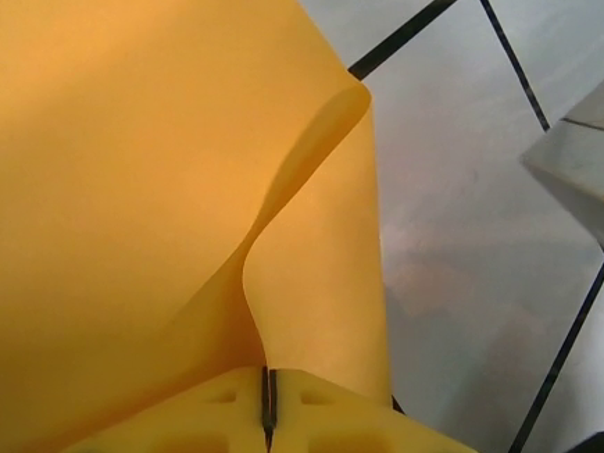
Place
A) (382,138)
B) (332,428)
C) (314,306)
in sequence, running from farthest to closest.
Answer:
(382,138)
(314,306)
(332,428)

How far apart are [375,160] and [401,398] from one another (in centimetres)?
5.1

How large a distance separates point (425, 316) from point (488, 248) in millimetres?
30

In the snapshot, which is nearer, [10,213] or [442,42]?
[10,213]

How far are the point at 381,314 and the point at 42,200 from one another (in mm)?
68

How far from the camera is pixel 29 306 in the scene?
77 millimetres

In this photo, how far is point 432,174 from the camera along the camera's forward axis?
0.14 metres

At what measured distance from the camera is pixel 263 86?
10.6 centimetres

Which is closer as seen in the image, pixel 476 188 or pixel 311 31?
pixel 311 31

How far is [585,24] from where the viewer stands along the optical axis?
19.3cm

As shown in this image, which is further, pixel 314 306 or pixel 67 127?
pixel 314 306

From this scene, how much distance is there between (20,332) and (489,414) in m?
0.11

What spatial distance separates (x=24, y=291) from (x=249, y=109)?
0.168 feet

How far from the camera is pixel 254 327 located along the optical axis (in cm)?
9.8

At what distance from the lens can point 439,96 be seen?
13.9 cm

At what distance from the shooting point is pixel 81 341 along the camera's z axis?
0.266 feet

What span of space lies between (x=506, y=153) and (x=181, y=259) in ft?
0.34

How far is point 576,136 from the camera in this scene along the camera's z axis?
0.09 m

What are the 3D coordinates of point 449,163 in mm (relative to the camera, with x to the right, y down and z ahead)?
(37, -16, 139)

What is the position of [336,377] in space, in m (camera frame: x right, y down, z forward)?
(0.006, 0.028, 0.103)

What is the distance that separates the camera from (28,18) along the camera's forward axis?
80 mm

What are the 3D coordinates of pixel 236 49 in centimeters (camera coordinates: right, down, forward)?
(-1.2, -3.4, 10.3)

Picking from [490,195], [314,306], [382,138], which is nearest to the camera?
[314,306]
